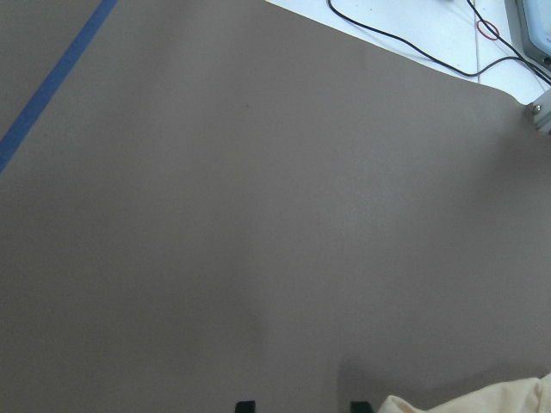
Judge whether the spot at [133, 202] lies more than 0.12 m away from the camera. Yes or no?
Yes.
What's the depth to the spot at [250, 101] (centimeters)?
29 cm.
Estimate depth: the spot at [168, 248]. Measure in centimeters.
23 cm.
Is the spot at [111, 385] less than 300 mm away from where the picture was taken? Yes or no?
Yes.
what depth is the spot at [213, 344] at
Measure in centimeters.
21 cm.
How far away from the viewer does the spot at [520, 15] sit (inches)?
26 in.
